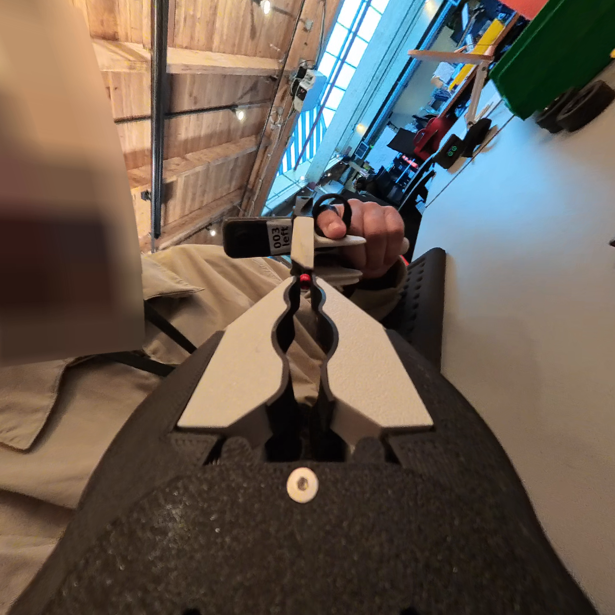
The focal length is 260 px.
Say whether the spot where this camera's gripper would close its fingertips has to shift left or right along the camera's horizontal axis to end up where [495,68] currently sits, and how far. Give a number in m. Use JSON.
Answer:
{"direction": "right", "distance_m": 0.369}

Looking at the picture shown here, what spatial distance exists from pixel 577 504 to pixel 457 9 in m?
6.79

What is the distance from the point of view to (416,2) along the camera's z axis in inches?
172.61

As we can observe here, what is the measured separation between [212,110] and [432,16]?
4191mm

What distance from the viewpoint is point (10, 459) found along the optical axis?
0.648 ft

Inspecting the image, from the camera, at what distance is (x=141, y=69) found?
2361 mm

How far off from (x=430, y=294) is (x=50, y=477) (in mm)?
397

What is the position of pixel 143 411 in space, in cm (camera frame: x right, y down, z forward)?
(-4.3, 2.7, 6.8)

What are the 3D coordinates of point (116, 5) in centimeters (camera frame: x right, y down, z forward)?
(-157.6, -249.3, 212.9)

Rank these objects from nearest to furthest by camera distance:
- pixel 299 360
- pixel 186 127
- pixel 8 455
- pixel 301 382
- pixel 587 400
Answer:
pixel 587 400 → pixel 8 455 → pixel 301 382 → pixel 299 360 → pixel 186 127

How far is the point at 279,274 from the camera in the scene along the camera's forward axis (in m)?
0.47

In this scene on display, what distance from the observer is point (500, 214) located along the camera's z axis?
337 mm

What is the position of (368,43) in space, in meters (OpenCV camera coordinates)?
(1.134, -4.936, 4.822)

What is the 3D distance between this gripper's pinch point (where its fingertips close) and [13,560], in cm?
28.0

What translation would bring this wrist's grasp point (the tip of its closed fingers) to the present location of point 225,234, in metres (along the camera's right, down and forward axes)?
(-0.087, -0.063, 0.127)

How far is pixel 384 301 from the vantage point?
35.0 centimetres

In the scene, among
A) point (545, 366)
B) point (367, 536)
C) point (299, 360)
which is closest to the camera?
point (367, 536)

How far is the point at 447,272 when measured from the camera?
36.3 cm

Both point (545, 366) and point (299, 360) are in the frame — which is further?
point (299, 360)

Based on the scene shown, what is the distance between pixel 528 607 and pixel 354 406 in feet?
0.13

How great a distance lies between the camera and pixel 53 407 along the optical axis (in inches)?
8.84

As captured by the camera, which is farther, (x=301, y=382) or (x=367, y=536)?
(x=301, y=382)

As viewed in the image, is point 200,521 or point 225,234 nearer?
point 200,521

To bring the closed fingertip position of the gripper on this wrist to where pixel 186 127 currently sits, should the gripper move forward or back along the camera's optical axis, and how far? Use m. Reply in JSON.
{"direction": "forward", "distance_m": 3.413}

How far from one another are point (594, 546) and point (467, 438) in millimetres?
102

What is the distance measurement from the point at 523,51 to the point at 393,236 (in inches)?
14.38

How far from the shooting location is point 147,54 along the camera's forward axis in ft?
7.93
